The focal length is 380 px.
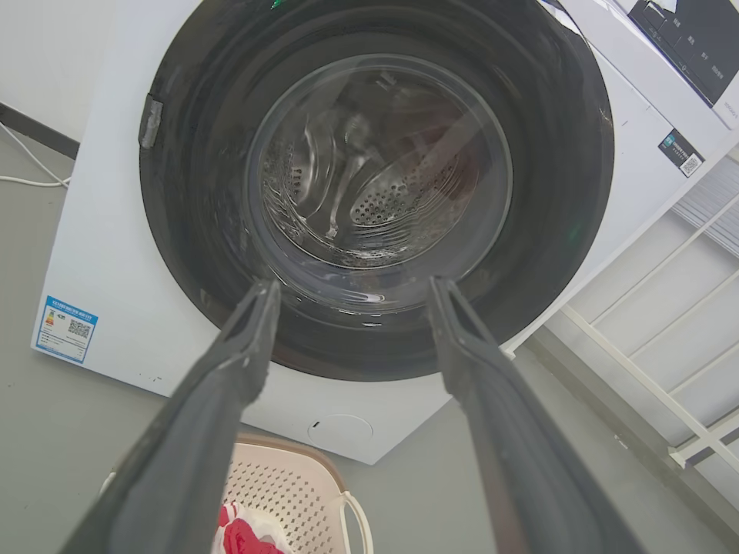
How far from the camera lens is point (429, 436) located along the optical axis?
3.100 ft

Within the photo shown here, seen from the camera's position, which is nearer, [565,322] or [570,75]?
[570,75]

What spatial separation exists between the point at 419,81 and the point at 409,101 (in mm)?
28

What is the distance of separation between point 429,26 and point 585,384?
1.790 meters

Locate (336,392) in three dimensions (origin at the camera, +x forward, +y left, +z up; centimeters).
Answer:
(62.0, 5.5, -18.9)

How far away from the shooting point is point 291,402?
0.628 m

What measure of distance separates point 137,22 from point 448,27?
0.286 m

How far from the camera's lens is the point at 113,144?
384mm

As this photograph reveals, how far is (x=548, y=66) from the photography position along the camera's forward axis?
341 mm

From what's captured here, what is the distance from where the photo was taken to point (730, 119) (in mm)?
421

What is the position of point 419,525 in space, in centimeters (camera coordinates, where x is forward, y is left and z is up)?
(74.3, -9.8, -48.5)

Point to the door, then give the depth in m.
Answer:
(193,193), 0.396 m

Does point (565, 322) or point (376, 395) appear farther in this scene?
point (565, 322)

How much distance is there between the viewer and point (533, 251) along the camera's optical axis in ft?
1.480

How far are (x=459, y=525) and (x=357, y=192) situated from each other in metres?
0.729

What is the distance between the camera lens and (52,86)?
0.864 metres

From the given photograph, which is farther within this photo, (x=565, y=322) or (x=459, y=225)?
(x=565, y=322)

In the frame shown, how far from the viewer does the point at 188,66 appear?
32.8cm
